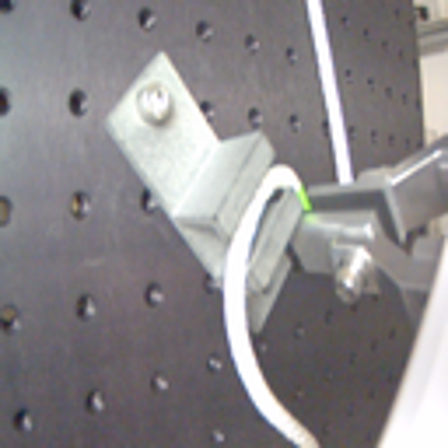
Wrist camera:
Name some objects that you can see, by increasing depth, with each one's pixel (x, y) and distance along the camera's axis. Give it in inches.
silver screw: [155, 103], 4.5 in
gray metal bracket: [204, 187], 4.8 in

